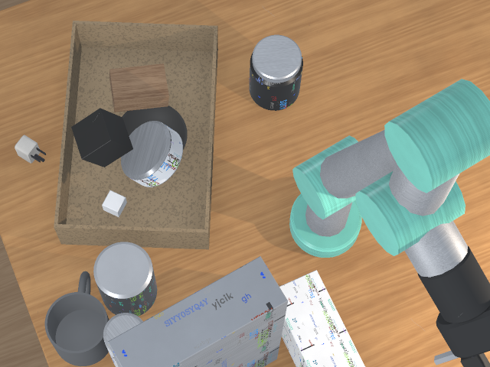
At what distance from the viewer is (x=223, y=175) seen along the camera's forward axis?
166.4cm

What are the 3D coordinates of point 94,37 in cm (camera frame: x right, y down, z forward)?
(-21.2, -20.6, 169.4)

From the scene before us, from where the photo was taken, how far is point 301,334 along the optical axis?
1491 millimetres

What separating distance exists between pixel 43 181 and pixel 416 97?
21.15 inches

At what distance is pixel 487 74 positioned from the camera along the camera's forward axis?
172.3 cm

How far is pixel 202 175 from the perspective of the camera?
5.449 ft

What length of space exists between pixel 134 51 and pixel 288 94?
240mm

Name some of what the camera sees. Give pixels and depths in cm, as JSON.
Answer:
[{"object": "block", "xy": [138, 87], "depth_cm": 163.7}, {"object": "can", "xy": [125, 278], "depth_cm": 149.8}]

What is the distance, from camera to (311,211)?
1.55 m

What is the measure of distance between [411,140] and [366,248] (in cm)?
60.7

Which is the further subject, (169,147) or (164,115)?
(164,115)

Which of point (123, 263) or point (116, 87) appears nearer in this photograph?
point (123, 263)

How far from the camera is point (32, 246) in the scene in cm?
162.6

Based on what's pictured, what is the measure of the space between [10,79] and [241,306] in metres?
0.61

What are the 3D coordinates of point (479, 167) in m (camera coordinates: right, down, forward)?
(0.327, -0.023, 1.674)

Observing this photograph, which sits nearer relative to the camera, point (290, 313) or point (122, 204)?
point (290, 313)

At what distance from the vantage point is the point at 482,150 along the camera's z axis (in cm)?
105.6

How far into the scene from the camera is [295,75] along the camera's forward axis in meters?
1.62
